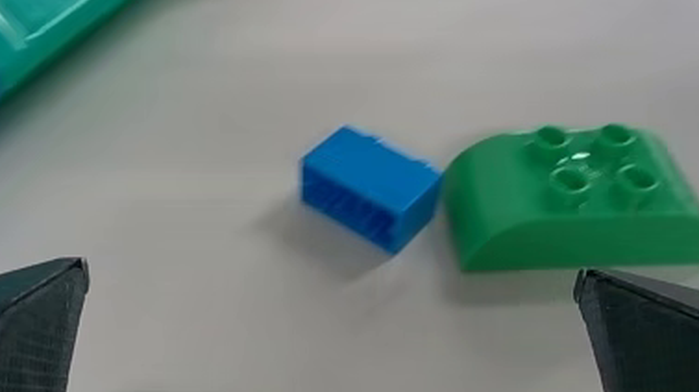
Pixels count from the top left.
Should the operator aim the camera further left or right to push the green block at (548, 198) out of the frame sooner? left
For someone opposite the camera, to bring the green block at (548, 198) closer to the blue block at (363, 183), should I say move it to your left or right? right
